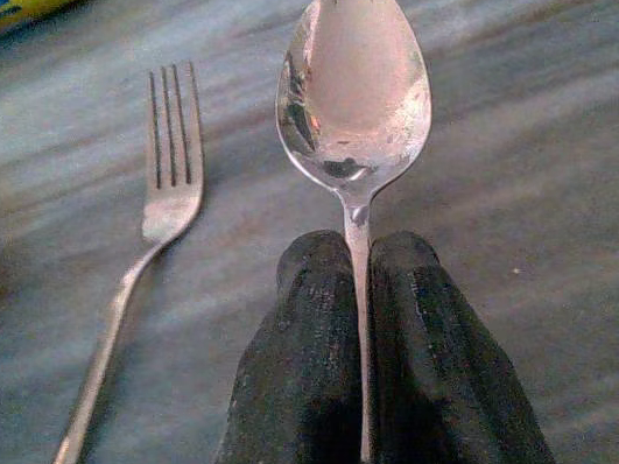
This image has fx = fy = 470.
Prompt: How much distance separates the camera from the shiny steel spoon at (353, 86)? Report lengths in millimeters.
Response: 121

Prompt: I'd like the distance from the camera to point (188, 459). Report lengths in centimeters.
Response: 10.6

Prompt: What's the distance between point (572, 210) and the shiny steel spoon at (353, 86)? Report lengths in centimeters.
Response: 6.1

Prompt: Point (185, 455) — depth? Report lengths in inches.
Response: 4.2

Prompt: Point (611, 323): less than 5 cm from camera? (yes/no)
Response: No.

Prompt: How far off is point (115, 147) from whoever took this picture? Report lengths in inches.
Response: 7.6

